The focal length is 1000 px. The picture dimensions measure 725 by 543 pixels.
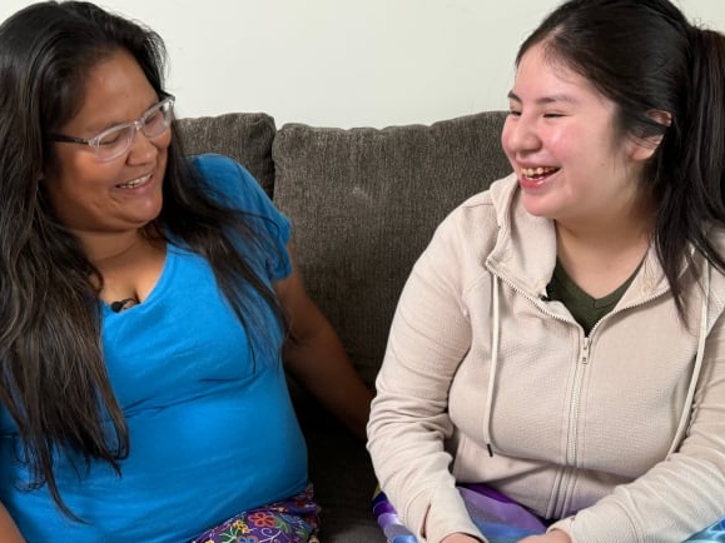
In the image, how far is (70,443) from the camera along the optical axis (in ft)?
4.35

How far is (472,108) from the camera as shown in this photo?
81.3 inches

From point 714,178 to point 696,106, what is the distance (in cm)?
10

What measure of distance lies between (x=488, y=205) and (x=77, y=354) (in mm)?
584

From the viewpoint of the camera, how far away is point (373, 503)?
60.1 inches

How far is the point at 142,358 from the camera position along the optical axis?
1.35 m

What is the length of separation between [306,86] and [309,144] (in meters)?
0.34

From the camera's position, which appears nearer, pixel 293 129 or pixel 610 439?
pixel 610 439

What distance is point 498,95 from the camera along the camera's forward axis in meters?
2.05

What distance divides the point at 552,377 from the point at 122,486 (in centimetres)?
61

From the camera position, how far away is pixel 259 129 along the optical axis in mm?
1812

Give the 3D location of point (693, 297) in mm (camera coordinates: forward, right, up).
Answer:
(1284, 426, -33)

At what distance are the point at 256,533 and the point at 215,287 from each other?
0.35 meters

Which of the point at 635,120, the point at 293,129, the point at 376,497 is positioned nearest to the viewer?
the point at 635,120

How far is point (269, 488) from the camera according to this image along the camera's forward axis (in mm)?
1463

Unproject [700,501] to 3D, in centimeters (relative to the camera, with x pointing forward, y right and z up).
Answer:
(125, 43, -29)

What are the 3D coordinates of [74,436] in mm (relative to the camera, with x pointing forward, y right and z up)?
(1314, -377, -216)

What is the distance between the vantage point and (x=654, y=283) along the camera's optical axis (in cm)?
128

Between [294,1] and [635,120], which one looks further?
[294,1]

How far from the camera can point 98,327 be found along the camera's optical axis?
52.2 inches

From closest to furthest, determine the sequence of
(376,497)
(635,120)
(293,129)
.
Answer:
1. (635,120)
2. (376,497)
3. (293,129)

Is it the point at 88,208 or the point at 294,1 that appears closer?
the point at 88,208

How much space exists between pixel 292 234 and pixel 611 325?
66cm
